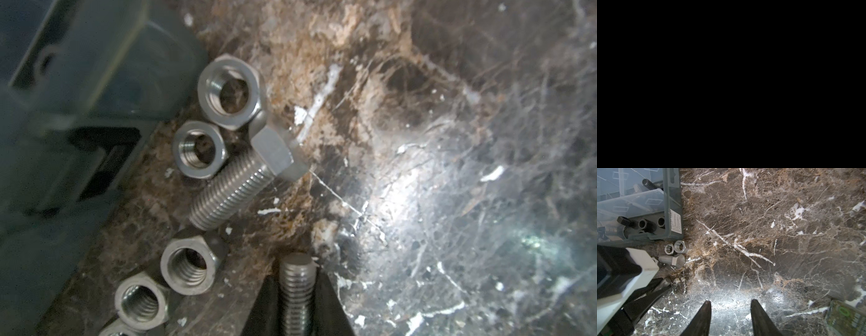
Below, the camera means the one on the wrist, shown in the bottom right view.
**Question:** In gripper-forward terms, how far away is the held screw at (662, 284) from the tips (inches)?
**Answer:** about 3.0 inches

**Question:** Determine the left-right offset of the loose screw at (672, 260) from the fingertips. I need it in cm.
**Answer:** left by 10.6 centimeters

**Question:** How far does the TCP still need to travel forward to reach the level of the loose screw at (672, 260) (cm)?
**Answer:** about 8.8 centimeters

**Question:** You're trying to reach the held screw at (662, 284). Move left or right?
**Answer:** left

